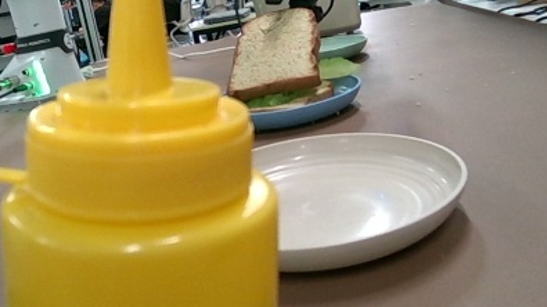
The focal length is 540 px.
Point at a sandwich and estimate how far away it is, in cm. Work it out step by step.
Pixel: (276, 72)
Opposite edges: (232, 72), (318, 50)
Apparent size = √((318 - 232)² + (72 - 50)²) = 89 px
Physical size ≈ 11.4 cm
Depth = focal length × physical size / apparent size = 540 × 11.4 / 89 = 69.2 cm
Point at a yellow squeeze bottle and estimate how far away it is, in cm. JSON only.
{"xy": [140, 227], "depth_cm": 7.9}
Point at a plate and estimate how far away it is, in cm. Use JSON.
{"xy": [362, 195], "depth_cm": 38.1}
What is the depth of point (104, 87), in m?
0.091
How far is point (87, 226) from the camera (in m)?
0.079
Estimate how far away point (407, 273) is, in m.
0.287
